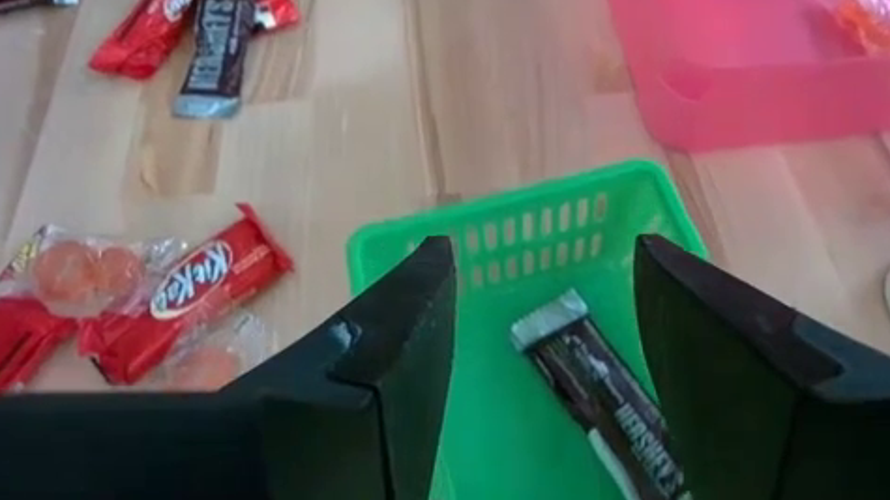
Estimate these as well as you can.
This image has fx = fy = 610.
For which would a laser rangefinder at the camera measure a longer light flight time: the orange sweet @ column 864, row 14 or the dark bar @ column 596, row 390?
=> The orange sweet
Imagine arms parked at each side of the frame. Which arm, left or right, would need to stretch more to reach the dark bar @ column 596, row 390?
=> Left
Which side edge of the frame is the dark bar @ column 596, row 390 farthest from: left or right?
=> Left
If this photo were turned upside down, which would then appear lower in it: the orange sweet @ column 864, row 14 or the dark bar @ column 596, row 390?
=> The orange sweet
To move the orange sweet @ column 864, row 14 farther from the middle of the picture, which way would it have to go, right or left?
=> Right
